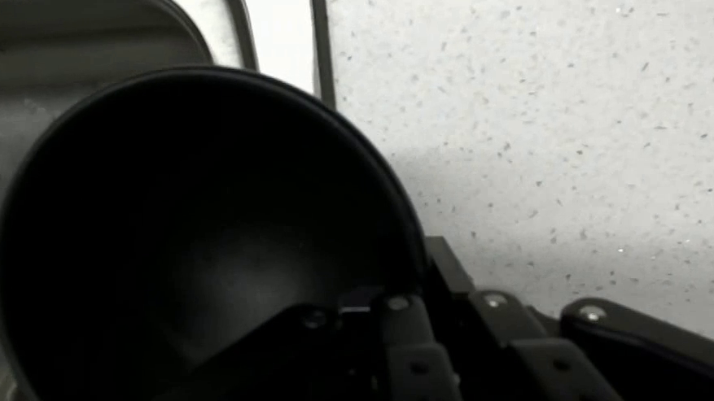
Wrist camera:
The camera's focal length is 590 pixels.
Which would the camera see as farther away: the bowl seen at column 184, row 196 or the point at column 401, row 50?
the point at column 401, row 50
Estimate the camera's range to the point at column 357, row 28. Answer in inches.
approx. 10.2in
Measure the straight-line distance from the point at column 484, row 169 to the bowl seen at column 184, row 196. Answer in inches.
approx. 5.4in
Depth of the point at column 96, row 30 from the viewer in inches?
approx. 13.7in
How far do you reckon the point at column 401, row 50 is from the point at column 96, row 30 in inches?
approx. 7.8in
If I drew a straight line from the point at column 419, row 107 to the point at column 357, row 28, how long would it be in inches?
approx. 1.7in
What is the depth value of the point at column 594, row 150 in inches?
approx. 10.6in
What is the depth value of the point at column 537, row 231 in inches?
approx. 10.8in
